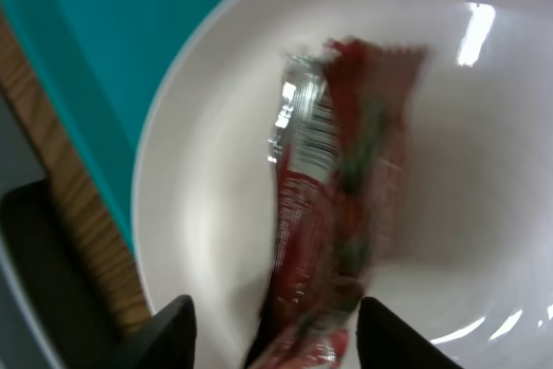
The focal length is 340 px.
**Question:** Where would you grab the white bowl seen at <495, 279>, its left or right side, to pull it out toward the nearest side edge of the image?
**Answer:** Right.

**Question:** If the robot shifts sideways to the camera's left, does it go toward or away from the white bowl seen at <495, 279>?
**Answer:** Away from.

